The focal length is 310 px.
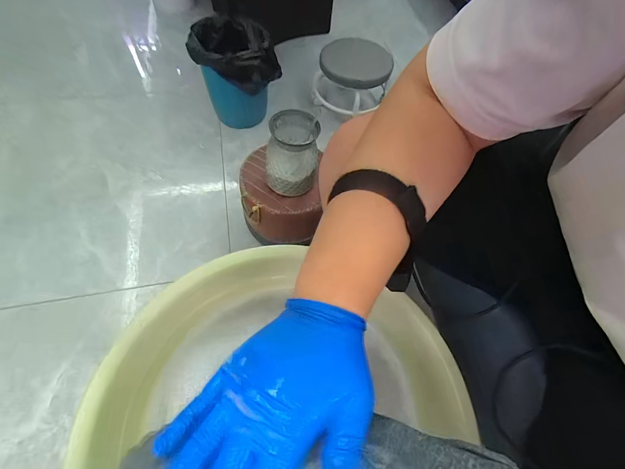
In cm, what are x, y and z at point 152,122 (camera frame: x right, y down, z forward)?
(-69.9, -48.9, 135.4)

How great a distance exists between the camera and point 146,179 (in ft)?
3.90

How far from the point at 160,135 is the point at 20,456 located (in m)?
1.16

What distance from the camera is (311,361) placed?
0.22 meters

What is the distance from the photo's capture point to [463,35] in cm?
25.5

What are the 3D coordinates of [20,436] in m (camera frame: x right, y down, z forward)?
(-0.650, 0.449, 0.691)

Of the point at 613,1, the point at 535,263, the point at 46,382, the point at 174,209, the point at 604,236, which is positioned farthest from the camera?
the point at 174,209

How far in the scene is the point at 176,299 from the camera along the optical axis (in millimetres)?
415

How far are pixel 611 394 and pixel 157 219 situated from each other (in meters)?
1.14

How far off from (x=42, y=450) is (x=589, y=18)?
3.574ft

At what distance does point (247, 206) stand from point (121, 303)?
46.6 centimetres

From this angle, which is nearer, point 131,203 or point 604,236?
point 604,236

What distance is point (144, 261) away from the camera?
0.92 meters

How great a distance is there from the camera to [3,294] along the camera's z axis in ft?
2.83

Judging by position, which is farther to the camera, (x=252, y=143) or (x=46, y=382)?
(x=252, y=143)

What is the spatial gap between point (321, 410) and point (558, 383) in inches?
14.39

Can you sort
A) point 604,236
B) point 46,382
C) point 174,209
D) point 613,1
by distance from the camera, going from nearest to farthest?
point 613,1, point 604,236, point 46,382, point 174,209

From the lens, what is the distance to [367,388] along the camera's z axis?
216 mm

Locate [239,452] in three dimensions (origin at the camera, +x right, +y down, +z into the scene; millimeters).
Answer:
(-44, 131, 187)

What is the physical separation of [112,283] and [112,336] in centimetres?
16.1

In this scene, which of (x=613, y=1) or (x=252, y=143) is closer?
(x=613, y=1)

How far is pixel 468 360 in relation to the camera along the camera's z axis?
1.556 ft

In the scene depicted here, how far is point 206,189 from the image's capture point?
1158 millimetres
